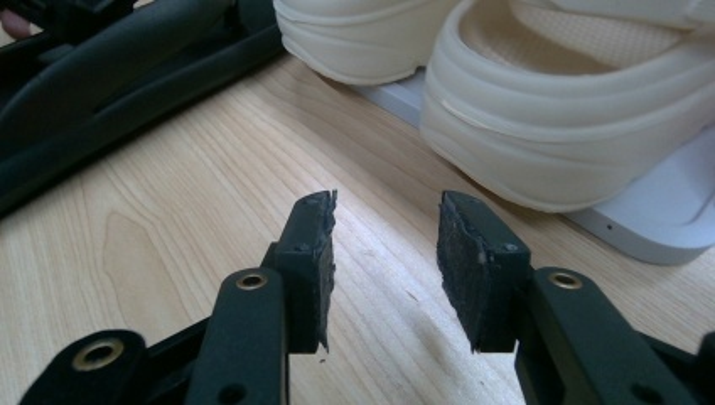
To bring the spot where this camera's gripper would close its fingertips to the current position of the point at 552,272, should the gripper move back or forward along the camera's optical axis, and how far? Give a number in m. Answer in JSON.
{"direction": "back", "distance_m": 0.043}

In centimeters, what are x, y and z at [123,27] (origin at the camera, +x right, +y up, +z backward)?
(-12.2, 9.1, -19.0)

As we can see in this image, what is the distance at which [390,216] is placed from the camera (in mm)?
163

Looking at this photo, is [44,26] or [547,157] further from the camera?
[44,26]

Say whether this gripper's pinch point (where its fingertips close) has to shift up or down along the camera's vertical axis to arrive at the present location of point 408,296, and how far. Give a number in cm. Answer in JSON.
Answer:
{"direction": "down", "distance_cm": 3.0}

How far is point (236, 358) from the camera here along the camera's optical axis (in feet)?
0.173

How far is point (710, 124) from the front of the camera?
155 mm

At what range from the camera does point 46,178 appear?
0.623ft

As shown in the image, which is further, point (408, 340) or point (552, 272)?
point (408, 340)

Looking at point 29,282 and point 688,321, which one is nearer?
point 688,321

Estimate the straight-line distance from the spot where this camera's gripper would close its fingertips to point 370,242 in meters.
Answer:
0.045

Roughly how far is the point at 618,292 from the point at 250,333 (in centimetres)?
13.6

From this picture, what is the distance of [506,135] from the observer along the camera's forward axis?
11.4cm

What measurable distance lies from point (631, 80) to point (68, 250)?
0.754 feet

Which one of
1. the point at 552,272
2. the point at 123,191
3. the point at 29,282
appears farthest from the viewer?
the point at 123,191

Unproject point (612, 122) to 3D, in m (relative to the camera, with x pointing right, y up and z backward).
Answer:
(0.074, 0.023, -0.105)

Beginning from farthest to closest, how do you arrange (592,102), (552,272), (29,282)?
1. (29,282)
2. (592,102)
3. (552,272)

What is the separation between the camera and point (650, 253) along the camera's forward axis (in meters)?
0.134

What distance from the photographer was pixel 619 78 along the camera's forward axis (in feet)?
0.327

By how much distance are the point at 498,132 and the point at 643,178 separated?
0.078m

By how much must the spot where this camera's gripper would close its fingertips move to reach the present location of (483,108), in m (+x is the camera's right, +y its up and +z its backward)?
(0.031, 0.036, -0.002)

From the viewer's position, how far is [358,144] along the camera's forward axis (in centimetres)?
19.1

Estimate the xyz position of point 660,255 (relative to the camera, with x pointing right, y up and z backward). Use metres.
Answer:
(0.111, -0.020, -0.133)

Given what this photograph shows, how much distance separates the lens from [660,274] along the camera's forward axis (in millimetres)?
135

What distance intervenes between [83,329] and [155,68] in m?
0.148

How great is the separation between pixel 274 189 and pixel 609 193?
0.140 meters

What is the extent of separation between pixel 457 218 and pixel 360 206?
8.4cm
